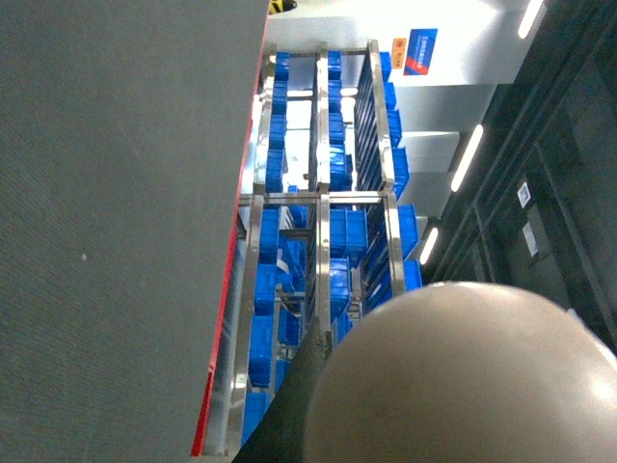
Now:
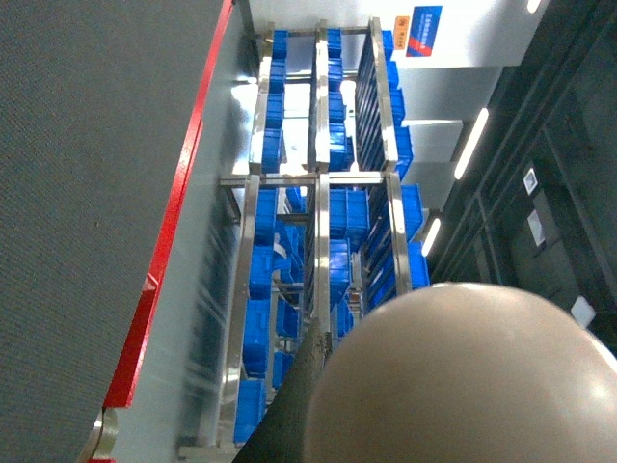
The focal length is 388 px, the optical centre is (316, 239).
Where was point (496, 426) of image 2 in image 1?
on the gripper
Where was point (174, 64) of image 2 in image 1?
[219, 190]
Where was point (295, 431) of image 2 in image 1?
on the gripper
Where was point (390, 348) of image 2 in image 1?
on the gripper
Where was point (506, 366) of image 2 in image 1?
on the gripper
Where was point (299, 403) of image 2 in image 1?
on the gripper
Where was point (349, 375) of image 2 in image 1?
on the gripper
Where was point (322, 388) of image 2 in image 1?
on the gripper
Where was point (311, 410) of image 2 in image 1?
on the gripper
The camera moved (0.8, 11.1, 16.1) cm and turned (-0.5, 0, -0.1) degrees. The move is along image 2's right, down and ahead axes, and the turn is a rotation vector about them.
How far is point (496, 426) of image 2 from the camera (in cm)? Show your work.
In image 1: it moves with the camera, so can't triangulate
Estimated depth ≈ 6.2 cm
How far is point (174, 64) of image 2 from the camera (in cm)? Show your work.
In image 1: (219, 190)
Lens distortion: small
With the camera's turn undone = (219, 190) rotated by (0.5, 0, 0.1) degrees = (219, 186)
Disparity in y = 186 − 64 = 122 px
Pixels from centre = 186 − 239 = -53 px
Depth = (focal length × move down − pixels from centre × move ahead) / disparity = (388 × 11.1 − (-53) × 16.1) / 122 = (4306.8 − (-853.3)) / 122 = 5160.1 / 122 = 42.3 cm
